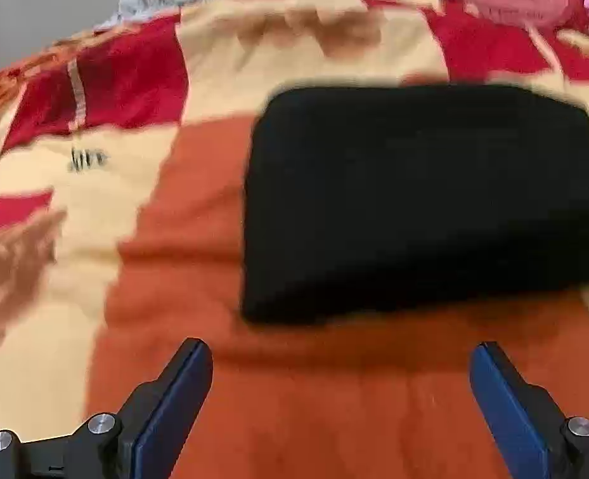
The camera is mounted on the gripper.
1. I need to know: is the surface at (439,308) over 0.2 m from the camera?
Nope
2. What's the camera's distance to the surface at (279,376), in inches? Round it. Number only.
6
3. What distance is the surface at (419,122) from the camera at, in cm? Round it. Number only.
19
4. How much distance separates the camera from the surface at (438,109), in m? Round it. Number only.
0.19
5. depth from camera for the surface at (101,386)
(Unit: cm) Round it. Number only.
15
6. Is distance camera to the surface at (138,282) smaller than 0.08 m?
Nope
